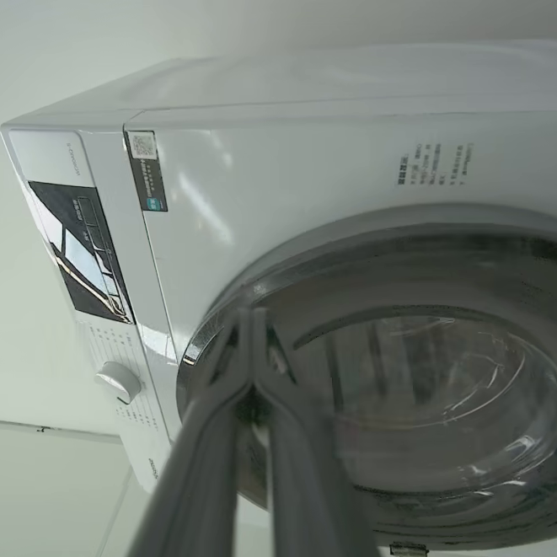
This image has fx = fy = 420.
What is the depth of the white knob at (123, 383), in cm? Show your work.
Physical size ≈ 5.5 cm
Edges: (103, 365), (137, 396)
Apparent size = √((137 − 103)² + (396 − 365)²) = 46 px
Distance from the camera = focal length × physical size / apparent size = 420 × 5.5 / 46 = 50.2 cm
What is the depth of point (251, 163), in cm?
31.5
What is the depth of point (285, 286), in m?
0.32
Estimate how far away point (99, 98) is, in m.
0.43
